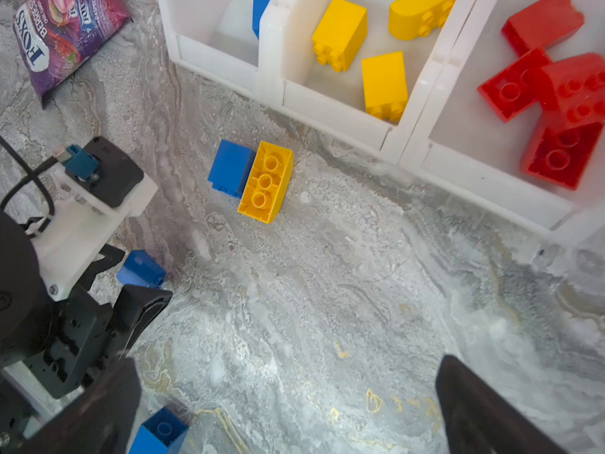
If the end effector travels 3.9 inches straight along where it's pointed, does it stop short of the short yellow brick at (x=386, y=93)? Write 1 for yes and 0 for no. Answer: 1
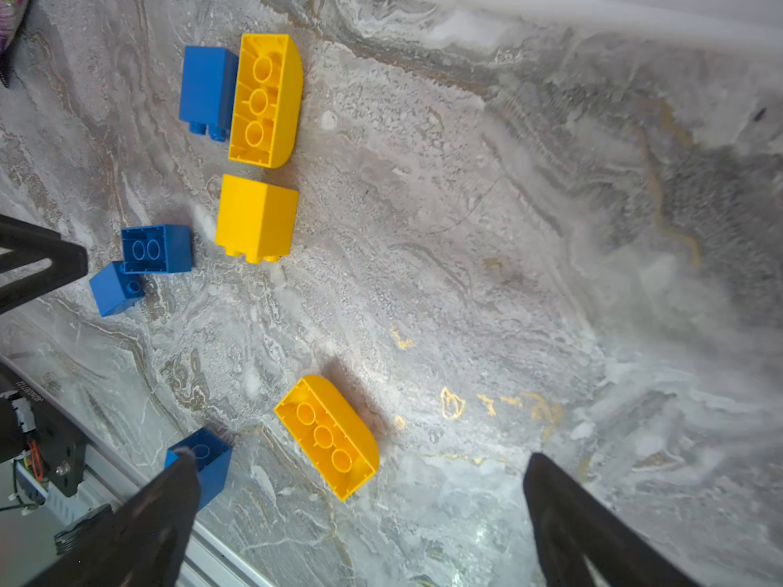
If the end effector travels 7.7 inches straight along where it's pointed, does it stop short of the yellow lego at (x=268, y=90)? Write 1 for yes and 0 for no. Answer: 0
